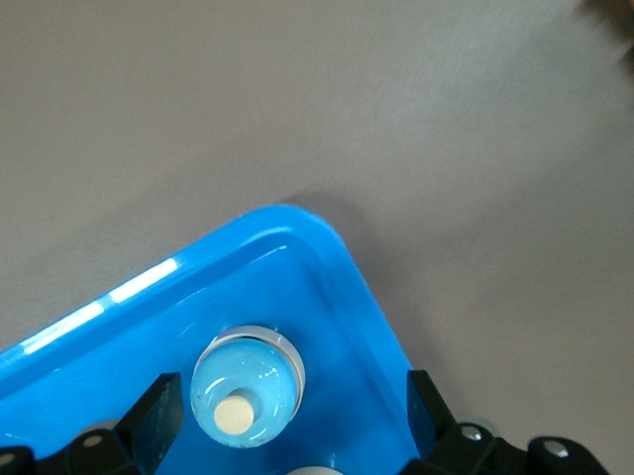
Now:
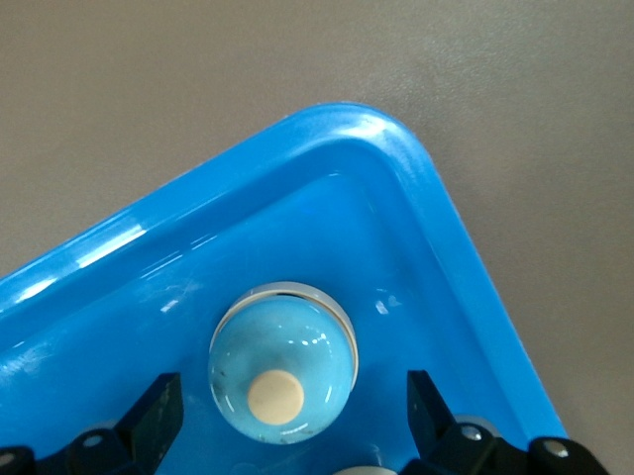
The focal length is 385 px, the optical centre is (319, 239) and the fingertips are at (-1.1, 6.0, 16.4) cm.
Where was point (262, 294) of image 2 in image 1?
[231, 336]
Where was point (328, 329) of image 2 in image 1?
[277, 364]
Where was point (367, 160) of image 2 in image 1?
[300, 242]
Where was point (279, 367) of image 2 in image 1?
[237, 393]
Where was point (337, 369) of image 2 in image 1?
[283, 392]
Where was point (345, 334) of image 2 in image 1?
[291, 367]
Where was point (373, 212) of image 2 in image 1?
[309, 276]
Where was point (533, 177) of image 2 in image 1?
[437, 245]
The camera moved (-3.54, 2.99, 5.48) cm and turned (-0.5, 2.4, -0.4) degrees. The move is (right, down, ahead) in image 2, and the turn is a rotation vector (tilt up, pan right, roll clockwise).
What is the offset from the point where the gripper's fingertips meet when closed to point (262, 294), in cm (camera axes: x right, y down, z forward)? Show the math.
Same point in image 1: (231, 336)
Lens distortion: small
Corrected for the turn = (231, 336) rotated by (0.5, -2.4, 0.4) degrees = (213, 333)
Parallax in x = 213 - 262 = -49 px
Pixels from centre = 213 - 319 = -106 px
Depth = (focal length * move right - pixels from centre * move ahead) / parallax = (385 * (-3.54) - (-106) * 5.48) / (-49) = (-1362.9 - (-580.88)) / (-49) = -782.02 / (-49) = 16.0 cm
Right of the camera = (x - centre x) * depth / focal length = (262 - 319) * 16.0 / 385 = -2.4 cm
Down from the camera = (y - centre y) * depth / focal length = (294 - 239) * 16.0 / 385 = 2.3 cm
Offset = (right, down, depth) - fingertips = (-2.4, 2.3, 16.0) - (-1.1, 6.0, 16.4) = (-1.3, -3.7, -0.4) cm
Between the fingers? no
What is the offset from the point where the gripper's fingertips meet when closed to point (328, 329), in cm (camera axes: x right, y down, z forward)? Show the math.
Same point in image 1: (277, 364)
Lens distortion: small
Corrected for the turn = (277, 364) rotated by (0.5, -2.4, 0.4) degrees = (260, 361)
Parallax in x = 260 - 328 = -68 px
Pixels from centre = 260 - 319 = -59 px
Depth = (focal length * move right - pixels from centre * move ahead) / parallax = (385 * (-3.54) - (-59) * 5.48) / (-68) = (-1362.9 - (-323.32)) / (-68) = -1039.58 / (-68) = 15.3 cm
Right of the camera = (x - centre x) * depth / focal length = (328 - 319) * 15.3 / 385 = 0.4 cm
Down from the camera = (y - centre y) * depth / focal length = (329 - 239) * 15.3 / 385 = 3.6 cm
Offset = (right, down, depth) - fingertips = (0.4, 3.6, 15.3) - (-1.1, 6.0, 16.4) = (1.5, -2.4, -1.1) cm
Between the fingers? no
